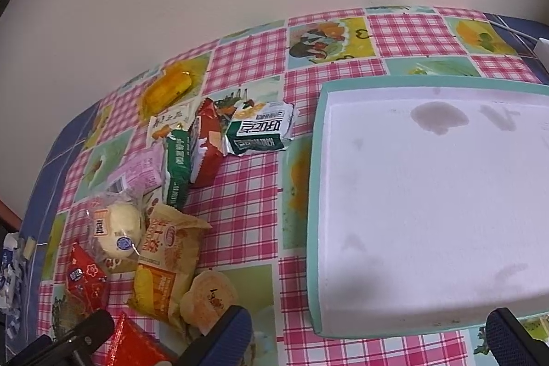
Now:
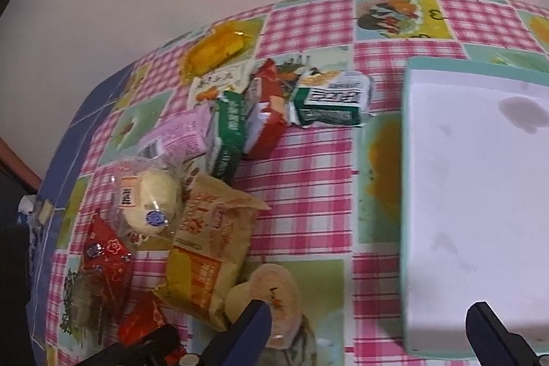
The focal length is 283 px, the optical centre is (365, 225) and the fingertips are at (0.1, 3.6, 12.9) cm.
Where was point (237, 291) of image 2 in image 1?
[187, 295]
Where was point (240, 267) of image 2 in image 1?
[191, 277]
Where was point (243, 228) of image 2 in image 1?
[191, 245]
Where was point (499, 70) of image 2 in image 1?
[412, 81]
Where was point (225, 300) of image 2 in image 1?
[179, 304]
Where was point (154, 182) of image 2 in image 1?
[121, 213]
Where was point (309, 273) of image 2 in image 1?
[244, 277]
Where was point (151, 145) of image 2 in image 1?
[117, 181]
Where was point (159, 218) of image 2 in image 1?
[127, 243]
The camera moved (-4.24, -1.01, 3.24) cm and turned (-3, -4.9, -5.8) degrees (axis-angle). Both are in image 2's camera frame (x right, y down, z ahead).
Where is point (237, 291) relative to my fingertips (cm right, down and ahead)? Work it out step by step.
Same point in image 1: (187, 295)
Lens distortion: too large to triangulate
Estimated depth ≈ 15.1 cm
Right of the camera ≈ -7.5 cm
Down from the camera ≈ 3.9 cm
From the fingertips = (right, down, depth) - fingertips = (-7.5, 3.9, 15.1) - (0.1, 3.6, 12.9) = (-7.6, 0.3, 2.2) cm
Would the fingertips close on that exact spot? no
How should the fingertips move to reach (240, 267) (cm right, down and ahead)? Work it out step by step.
Same point in image 1: (191, 277)
Lens distortion: too large to triangulate
Estimated depth ≈ 17.5 cm
Right of the camera ≈ -8.4 cm
Down from the camera ≈ 2.8 cm
From the fingertips = (right, down, depth) - fingertips = (-8.4, 2.8, 17.5) - (0.1, 3.6, 12.9) = (-8.5, -0.8, 4.6) cm
Would the fingertips close on that exact spot? no
